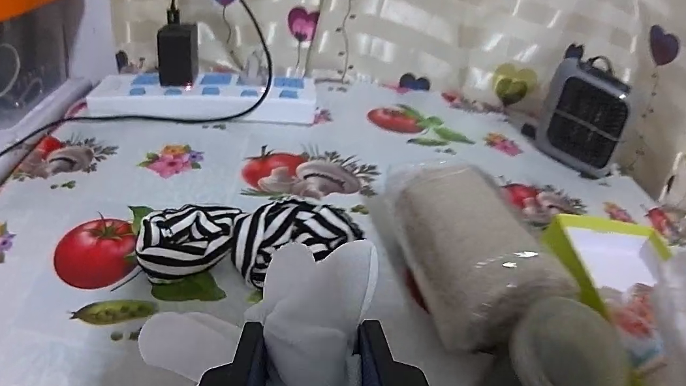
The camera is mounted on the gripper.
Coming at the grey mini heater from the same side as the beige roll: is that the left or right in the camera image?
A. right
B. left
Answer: B.
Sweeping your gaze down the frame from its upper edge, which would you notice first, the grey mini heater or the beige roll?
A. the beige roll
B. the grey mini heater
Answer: B.
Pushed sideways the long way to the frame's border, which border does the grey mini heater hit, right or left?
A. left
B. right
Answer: A.
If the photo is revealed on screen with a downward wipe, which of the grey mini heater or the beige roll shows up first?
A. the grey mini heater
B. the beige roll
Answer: A.
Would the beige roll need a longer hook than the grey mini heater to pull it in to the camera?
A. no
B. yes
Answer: A.
